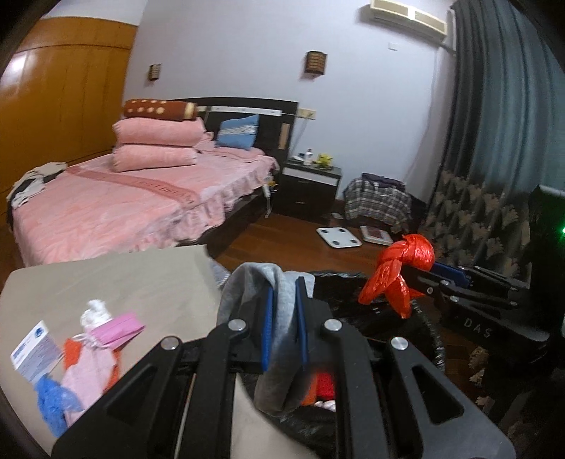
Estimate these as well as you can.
Under 26 inches from the camera, the black-lined trash bin located at (427, 328)? (yes/no)
=> yes
Range to the grey sock located at (279, 353) (inches)?
=> roughly 3.3 inches
the depth at the pink mask located at (117, 325) (inches)?
=> roughly 8.4 inches
